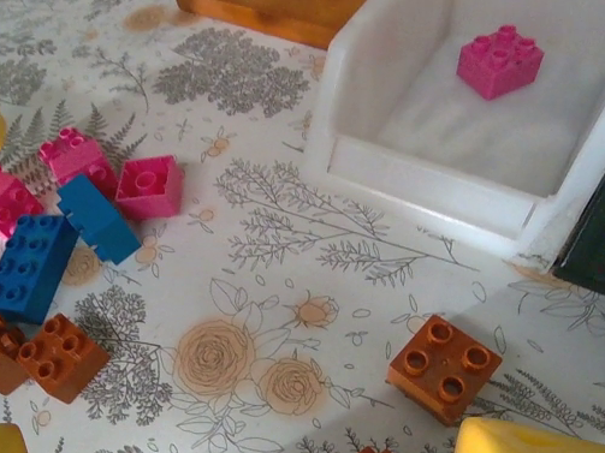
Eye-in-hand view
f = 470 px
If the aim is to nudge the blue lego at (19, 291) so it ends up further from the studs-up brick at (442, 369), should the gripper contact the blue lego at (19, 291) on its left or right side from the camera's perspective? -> right
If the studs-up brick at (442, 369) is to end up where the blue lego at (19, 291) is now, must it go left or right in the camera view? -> left
